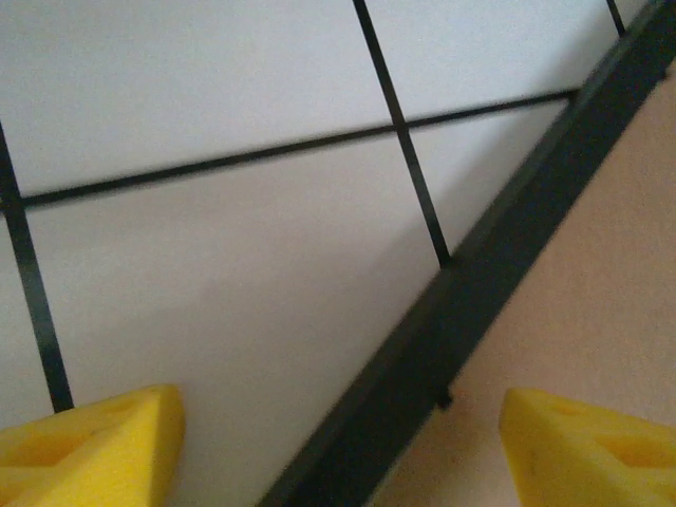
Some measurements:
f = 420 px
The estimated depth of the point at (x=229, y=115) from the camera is 11 centimetres.
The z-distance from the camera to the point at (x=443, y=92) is 13 centimetres.
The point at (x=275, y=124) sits 11 centimetres from the camera.
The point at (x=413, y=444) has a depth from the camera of 11 centimetres.
